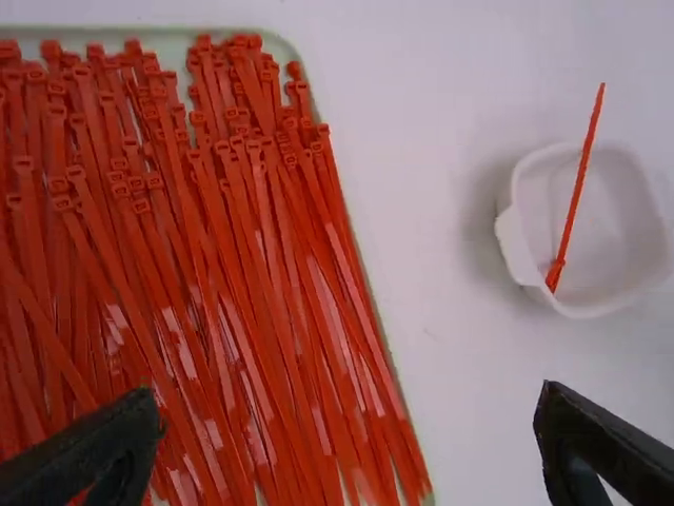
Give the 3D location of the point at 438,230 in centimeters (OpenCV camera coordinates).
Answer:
(7.6, -2.2, 33.7)

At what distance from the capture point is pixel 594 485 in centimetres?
8.0

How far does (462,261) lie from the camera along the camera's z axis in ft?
1.12

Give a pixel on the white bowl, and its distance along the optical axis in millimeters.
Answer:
(632, 290), 361 millimeters

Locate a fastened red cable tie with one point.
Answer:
(571,201)

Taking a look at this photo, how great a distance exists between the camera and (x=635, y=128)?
0.47 metres

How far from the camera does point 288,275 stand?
0.27 metres

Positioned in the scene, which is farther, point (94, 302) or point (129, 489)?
point (94, 302)

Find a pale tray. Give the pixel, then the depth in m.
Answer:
(268,42), 0.300 m

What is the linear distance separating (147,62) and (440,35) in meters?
0.26

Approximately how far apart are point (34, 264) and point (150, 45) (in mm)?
157

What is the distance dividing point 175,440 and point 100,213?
13.5cm

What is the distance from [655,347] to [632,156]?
19.2 cm

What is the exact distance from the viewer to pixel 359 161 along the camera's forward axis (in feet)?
1.05

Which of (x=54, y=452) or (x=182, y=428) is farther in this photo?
(x=182, y=428)

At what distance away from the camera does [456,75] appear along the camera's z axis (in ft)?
1.25

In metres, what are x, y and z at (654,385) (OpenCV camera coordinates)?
(0.303, 0.126, 0.400)

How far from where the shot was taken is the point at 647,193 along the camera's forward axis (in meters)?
0.40

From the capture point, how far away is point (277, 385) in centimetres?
25.2

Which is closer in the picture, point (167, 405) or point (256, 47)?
point (167, 405)
